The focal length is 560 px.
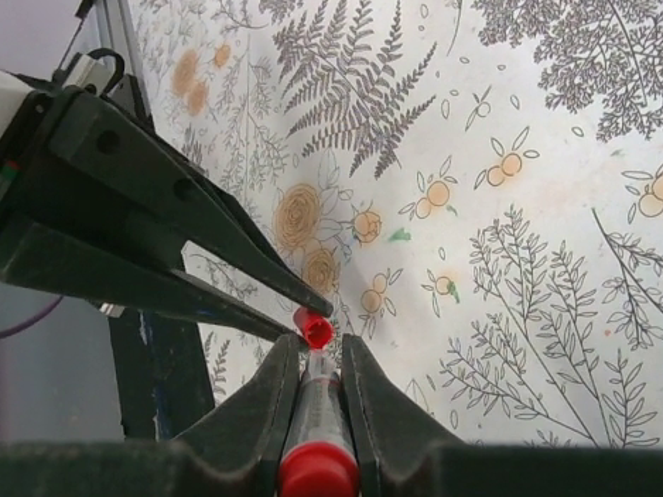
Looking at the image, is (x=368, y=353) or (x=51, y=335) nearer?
(x=368, y=353)

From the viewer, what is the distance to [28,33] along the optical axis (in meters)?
0.696

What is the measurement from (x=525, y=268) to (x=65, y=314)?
0.495 m

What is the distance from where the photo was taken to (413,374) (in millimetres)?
247

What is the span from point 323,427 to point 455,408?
0.161 metres

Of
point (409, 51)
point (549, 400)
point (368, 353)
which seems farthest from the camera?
point (409, 51)

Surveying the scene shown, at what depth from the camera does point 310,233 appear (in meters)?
0.316

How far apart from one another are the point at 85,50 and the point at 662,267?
67.9 centimetres

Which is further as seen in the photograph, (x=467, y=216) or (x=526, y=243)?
(x=467, y=216)

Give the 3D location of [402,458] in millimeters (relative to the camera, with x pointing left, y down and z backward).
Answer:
(-9, 28, -73)

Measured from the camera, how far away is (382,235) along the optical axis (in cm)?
27.7

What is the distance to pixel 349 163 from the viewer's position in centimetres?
30.3

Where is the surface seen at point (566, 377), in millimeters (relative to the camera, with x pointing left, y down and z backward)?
(-85, 47, -199)

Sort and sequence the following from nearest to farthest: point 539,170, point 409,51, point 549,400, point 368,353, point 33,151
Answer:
point 368,353, point 33,151, point 549,400, point 539,170, point 409,51

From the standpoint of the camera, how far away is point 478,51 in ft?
0.843

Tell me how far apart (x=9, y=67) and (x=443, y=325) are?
72.0cm

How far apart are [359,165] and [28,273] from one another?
174 millimetres

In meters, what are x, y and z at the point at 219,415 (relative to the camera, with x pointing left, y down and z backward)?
(0.019, 0.028, -0.091)

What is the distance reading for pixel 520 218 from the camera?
0.226m

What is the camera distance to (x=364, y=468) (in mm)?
69

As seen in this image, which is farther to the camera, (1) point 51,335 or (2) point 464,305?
(1) point 51,335

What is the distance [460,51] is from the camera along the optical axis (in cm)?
26.5

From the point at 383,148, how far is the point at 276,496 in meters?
0.235
